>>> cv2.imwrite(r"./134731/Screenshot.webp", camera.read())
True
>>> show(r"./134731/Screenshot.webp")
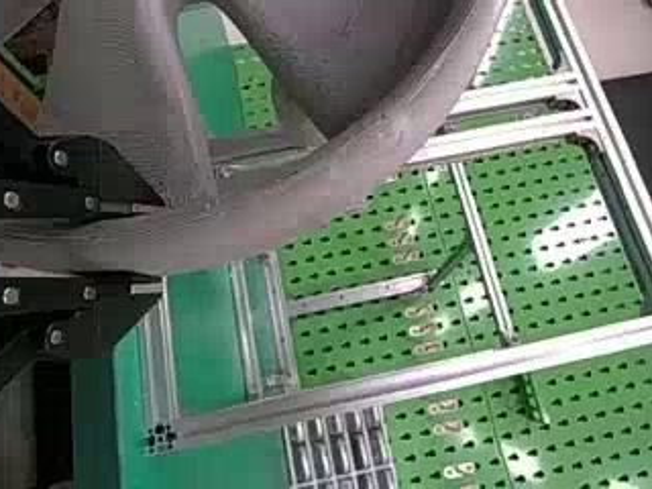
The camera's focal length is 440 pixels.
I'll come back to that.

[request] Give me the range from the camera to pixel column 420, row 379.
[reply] around 33.1 centimeters
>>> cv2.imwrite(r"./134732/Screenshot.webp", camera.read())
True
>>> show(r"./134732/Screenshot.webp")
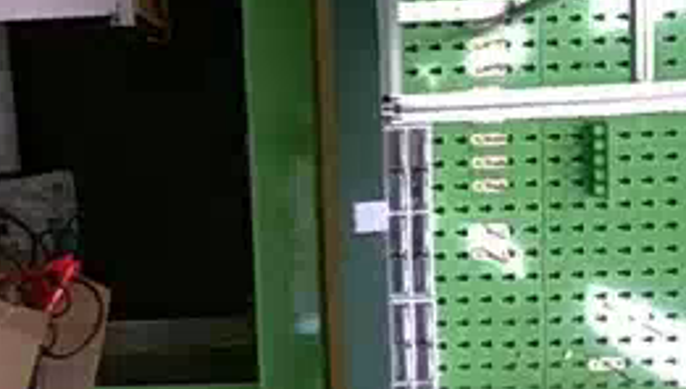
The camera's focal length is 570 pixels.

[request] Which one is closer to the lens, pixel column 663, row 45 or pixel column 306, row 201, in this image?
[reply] pixel column 306, row 201
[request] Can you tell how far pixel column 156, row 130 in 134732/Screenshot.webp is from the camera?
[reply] around 123.9 centimeters
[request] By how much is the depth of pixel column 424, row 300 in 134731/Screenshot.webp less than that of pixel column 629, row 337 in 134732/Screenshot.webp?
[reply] 17.8 centimeters
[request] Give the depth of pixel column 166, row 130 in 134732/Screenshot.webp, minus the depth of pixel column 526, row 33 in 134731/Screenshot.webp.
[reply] -19.7 centimeters
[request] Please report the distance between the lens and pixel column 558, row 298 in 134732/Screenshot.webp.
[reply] around 133.4 centimeters
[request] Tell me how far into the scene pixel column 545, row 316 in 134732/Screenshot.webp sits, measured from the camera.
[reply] around 133.5 centimeters
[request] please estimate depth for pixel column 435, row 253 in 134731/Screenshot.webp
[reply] around 122.6 centimeters
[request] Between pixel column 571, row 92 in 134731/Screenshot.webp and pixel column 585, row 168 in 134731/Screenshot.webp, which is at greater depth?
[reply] pixel column 585, row 168 in 134731/Screenshot.webp
